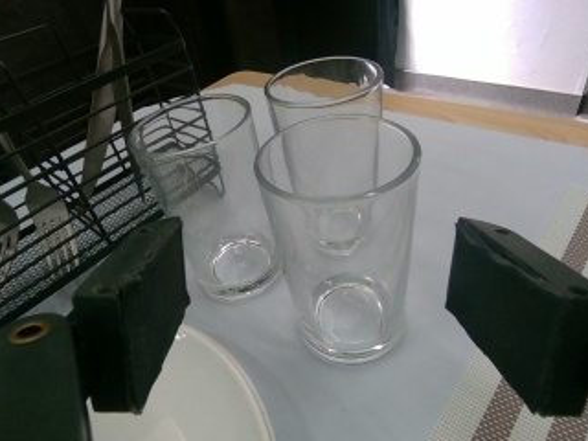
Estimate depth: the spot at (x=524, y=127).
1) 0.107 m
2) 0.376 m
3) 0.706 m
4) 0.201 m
2) 0.376 m
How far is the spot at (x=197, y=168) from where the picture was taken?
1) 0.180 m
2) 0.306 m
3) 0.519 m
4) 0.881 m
1) 0.180 m
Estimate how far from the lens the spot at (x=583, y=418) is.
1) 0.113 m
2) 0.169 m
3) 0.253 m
2) 0.169 m
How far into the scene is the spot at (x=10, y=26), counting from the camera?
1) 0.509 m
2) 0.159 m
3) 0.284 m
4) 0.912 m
4) 0.912 m
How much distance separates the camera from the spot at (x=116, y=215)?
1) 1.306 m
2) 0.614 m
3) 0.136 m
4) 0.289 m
4) 0.289 m
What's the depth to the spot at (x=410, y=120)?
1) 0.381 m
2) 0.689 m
1) 0.381 m
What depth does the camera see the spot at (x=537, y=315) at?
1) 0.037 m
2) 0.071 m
2) 0.071 m
